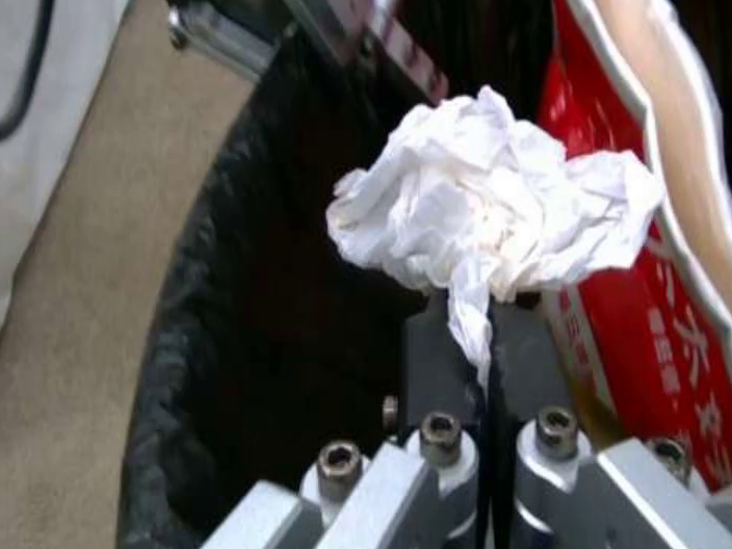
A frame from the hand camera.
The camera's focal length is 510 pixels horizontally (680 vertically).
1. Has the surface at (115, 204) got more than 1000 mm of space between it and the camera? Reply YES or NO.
NO
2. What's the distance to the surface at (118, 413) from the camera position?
Approx. 589 mm
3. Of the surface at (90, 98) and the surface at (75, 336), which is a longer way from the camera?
The surface at (90, 98)
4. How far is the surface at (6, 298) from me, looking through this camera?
Approx. 649 mm
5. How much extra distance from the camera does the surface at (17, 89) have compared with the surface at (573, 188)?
Approx. 616 mm
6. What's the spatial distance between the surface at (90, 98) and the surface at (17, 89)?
Approx. 189 mm
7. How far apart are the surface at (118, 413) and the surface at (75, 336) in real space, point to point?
Approx. 107 mm
